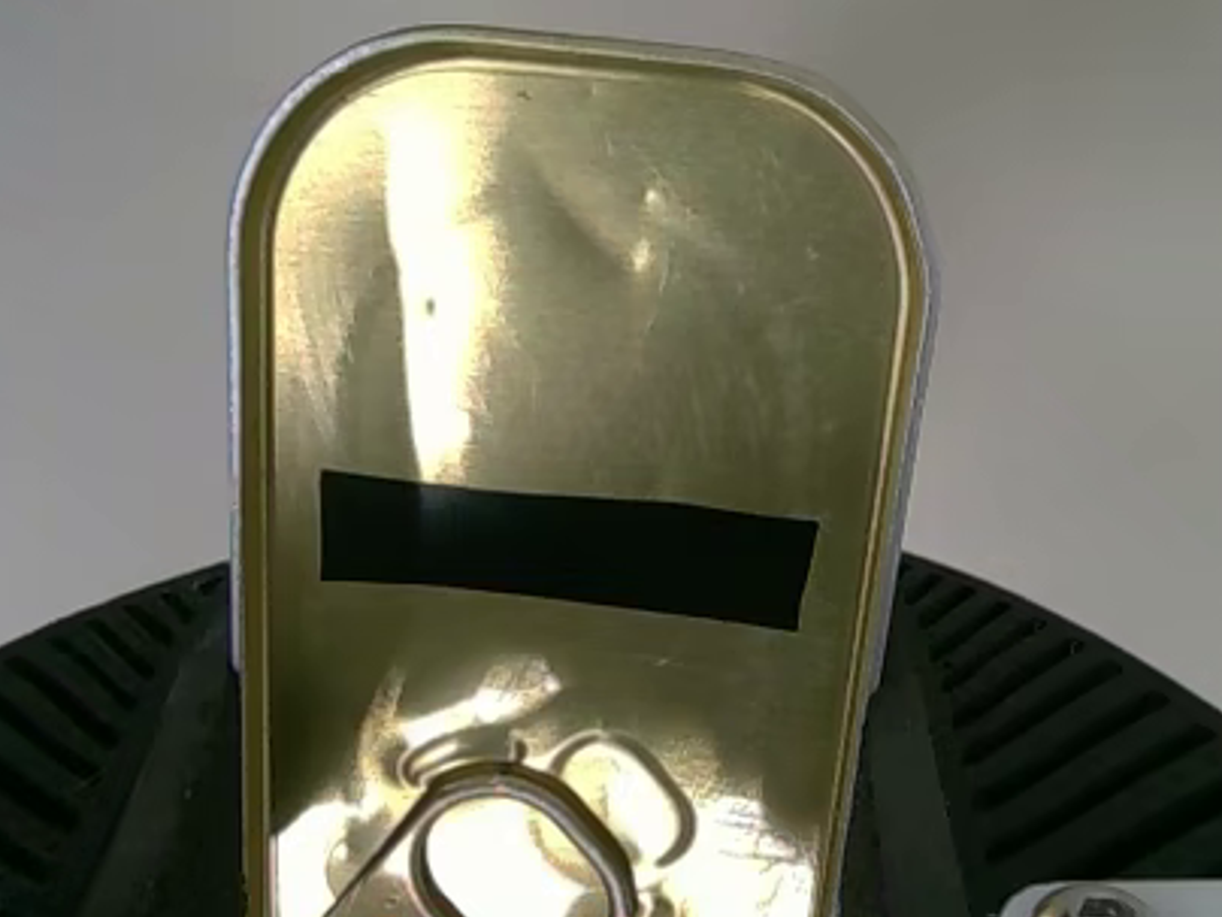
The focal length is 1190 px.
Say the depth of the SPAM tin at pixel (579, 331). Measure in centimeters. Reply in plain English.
From the viewpoint of this photo, the SPAM tin at pixel (579, 331) is 9.4 cm away.
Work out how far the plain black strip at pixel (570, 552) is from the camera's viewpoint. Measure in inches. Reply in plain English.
From where the picture was taken, the plain black strip at pixel (570, 552) is about 3.8 in away.
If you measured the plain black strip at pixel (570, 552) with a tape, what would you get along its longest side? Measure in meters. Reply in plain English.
The span of the plain black strip at pixel (570, 552) along its longest direction is 0.040 m.
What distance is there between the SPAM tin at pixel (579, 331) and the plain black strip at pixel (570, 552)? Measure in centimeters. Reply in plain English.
A string stretched from the SPAM tin at pixel (579, 331) to the plain black strip at pixel (570, 552) would measure 1.8 cm.
